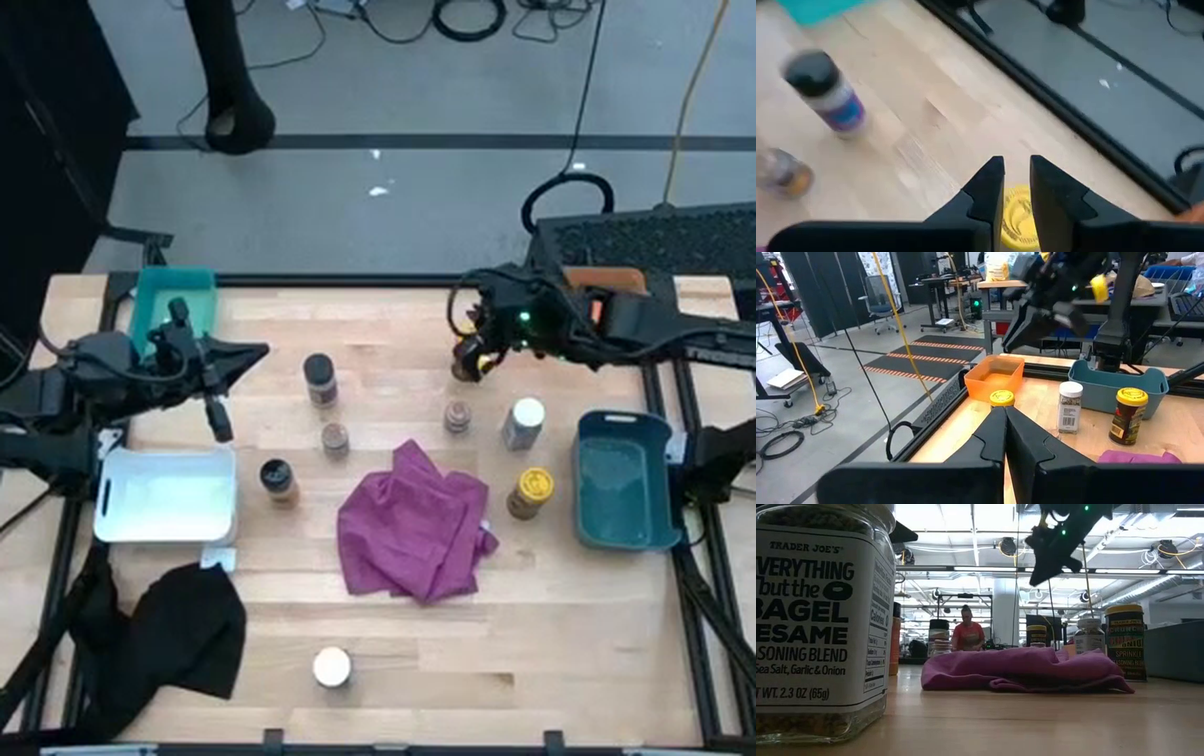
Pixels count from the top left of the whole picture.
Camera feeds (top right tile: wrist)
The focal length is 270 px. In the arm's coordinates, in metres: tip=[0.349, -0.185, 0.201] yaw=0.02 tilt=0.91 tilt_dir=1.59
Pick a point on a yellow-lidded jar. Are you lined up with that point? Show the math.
Yellow-lidded jar: pixel (1018, 217)
Where the gripper would land if lowered vertically: (1000, 238)
Gap right in the picture ≈ 0.010 m
Gap up in the picture ≈ 0.001 m
Picture right, in the arm's axes = (cos(yaw), sin(yaw)) = (cos(0.02), sin(0.02)) = (1.000, 0.020)
Picture up, in the arm's axes = (-sin(yaw), cos(yaw)) = (-0.020, 1.000)
Move = gap right * picture right + gap up * picture up = 0.010 * (1.000, 0.020) + 0.001 * (-0.020, 1.000) = (0.010, 0.001) m
Target = tip + move = (0.349, -0.185) + (0.010, 0.001) = (0.359, -0.184) m
Length of the move = sqrt(0.010^2 + 0.001^2) = 0.010 m
Lined up (within 0.02 m)? 0.010 < 0.02, so yes
